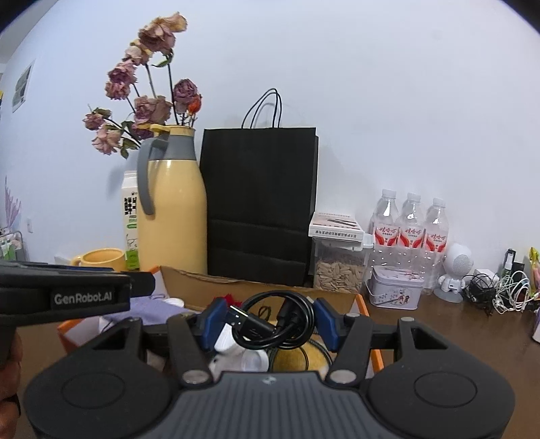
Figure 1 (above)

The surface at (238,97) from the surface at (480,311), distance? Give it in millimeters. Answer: 788 mm.
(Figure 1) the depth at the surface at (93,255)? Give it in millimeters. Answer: 421 mm.
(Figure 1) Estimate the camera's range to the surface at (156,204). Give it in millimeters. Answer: 385 mm.
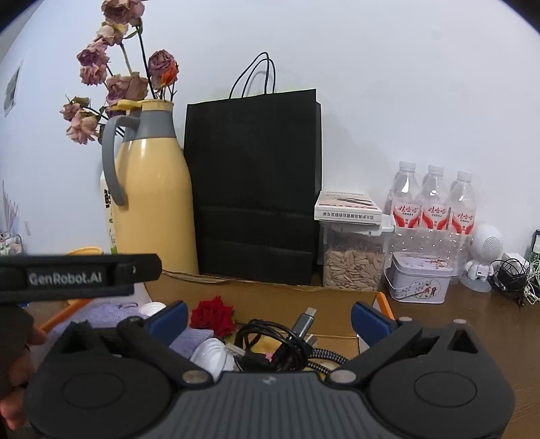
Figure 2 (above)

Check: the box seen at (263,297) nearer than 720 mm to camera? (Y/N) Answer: Y.
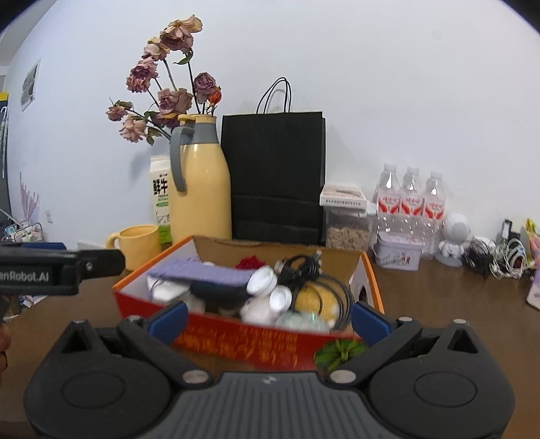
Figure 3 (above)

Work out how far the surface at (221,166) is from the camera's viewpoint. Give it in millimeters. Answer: 491 mm.
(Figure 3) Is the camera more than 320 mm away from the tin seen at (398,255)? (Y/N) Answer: Y.
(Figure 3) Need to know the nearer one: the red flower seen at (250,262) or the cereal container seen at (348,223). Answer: The red flower.
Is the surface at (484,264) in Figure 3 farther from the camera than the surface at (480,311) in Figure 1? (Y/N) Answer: Y.
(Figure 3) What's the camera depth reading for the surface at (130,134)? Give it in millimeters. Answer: 502 mm.
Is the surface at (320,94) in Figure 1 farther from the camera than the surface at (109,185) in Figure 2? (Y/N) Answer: Y.
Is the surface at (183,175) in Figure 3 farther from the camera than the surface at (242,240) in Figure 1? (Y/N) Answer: N.
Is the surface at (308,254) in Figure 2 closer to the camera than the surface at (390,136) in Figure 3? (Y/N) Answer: Y.
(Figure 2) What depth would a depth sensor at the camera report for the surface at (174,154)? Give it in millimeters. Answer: 341 mm.
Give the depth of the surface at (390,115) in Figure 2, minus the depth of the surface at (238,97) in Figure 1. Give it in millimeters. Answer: -155 mm.
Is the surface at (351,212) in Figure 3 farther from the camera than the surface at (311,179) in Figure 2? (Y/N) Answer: Y.
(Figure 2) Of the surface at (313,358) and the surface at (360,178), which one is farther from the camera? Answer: The surface at (360,178).
